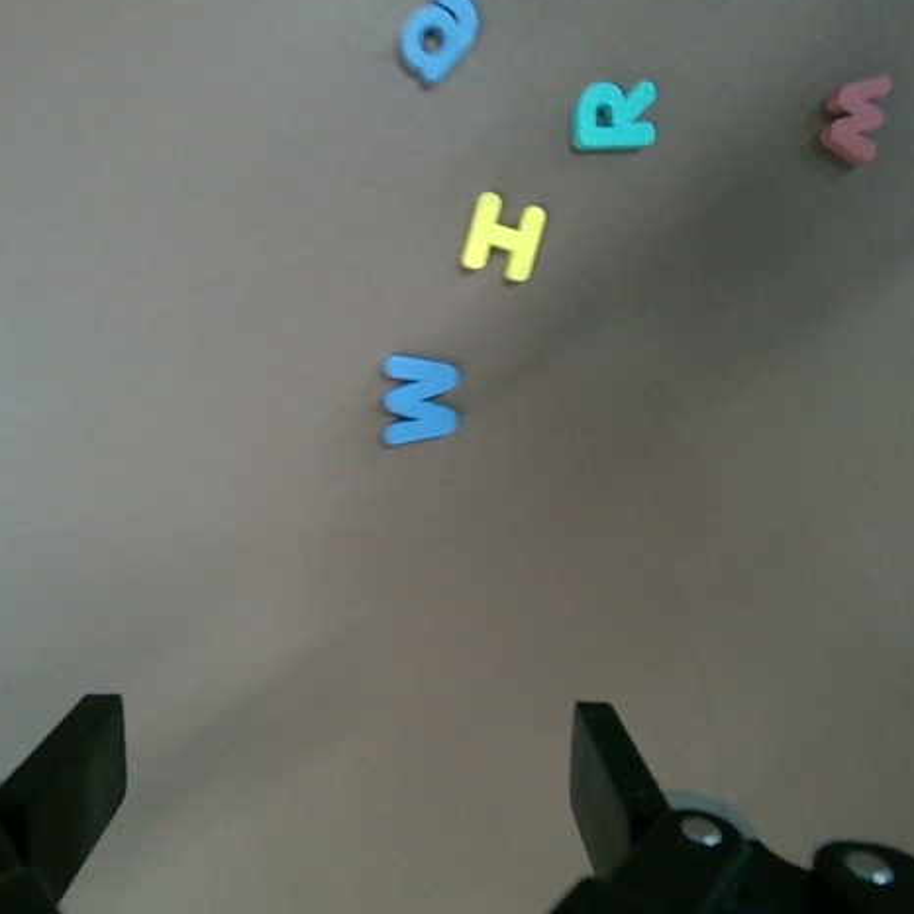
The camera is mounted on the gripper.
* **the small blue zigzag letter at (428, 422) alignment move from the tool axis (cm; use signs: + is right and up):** 2, 6
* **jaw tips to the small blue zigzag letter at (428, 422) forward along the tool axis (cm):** 17
